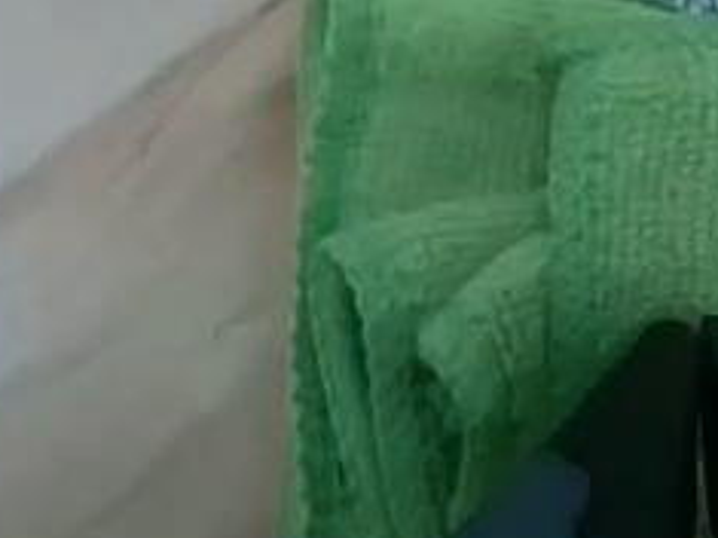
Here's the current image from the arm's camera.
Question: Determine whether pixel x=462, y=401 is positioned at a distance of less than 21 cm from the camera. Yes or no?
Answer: yes

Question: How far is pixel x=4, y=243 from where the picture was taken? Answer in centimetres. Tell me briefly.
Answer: Around 11.0 cm.

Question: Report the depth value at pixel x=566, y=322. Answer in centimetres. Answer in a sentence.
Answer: It's roughly 10.6 cm from the lens.

